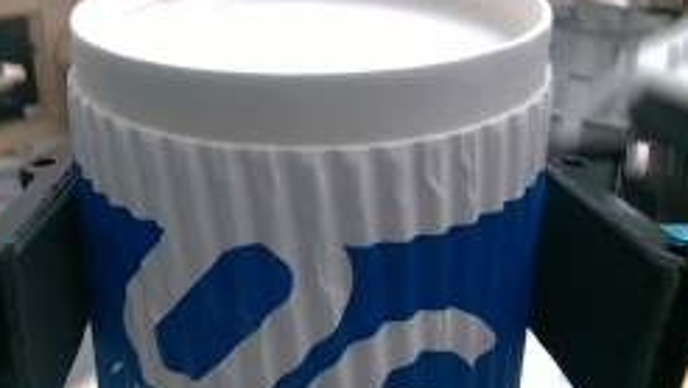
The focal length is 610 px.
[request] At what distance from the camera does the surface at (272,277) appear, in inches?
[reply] Roughly 2.5 inches from the viewpoint.
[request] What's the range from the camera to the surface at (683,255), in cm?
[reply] It's 7.7 centimeters away.
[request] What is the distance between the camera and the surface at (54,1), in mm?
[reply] I'd estimate 2546 millimeters.
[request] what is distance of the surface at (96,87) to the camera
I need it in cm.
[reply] Maybe 6.5 centimeters.
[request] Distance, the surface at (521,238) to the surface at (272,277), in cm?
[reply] The distance is about 3.2 centimeters.
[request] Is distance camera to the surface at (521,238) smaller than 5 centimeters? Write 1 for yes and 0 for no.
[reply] 0
